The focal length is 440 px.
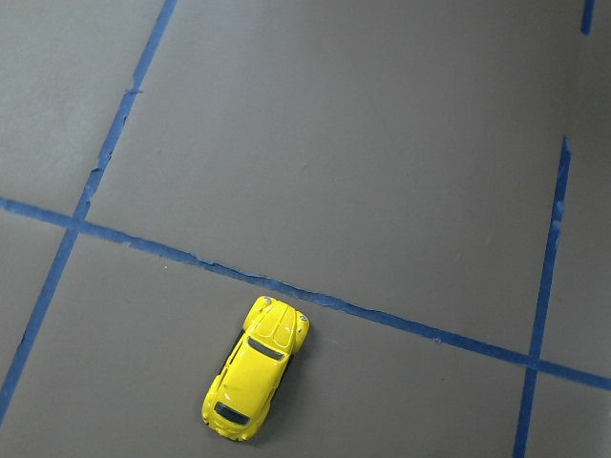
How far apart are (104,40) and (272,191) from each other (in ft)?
0.681

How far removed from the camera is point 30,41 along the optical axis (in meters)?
0.395

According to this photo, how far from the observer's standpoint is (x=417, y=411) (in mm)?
356

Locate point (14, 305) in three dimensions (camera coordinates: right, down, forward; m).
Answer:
(-0.227, 0.058, 0.345)

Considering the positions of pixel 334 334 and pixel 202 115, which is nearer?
pixel 334 334

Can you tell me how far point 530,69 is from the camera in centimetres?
43.6

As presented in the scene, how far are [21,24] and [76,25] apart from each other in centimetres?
4.8

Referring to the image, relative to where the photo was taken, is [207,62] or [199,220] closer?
[199,220]

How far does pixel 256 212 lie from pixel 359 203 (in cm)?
9.0

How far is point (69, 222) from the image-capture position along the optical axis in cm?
36.3

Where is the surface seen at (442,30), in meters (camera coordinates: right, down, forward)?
(0.134, -0.199, 0.437)

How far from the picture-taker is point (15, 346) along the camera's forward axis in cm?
33.9

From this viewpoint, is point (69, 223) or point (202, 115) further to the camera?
point (202, 115)

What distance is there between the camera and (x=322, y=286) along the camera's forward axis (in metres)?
0.371

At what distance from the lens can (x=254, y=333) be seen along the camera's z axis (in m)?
0.332

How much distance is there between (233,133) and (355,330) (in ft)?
0.660

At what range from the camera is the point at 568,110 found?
43.0 cm

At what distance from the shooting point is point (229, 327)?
0.358m

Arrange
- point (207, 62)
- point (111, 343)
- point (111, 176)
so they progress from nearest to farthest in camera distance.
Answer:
point (111, 343) < point (111, 176) < point (207, 62)

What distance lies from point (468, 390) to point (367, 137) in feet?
0.763

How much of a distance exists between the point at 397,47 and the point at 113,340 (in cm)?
36.5

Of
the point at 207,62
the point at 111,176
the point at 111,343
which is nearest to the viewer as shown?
the point at 111,343

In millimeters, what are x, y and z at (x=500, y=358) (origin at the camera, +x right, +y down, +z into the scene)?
(163, 106, 371)
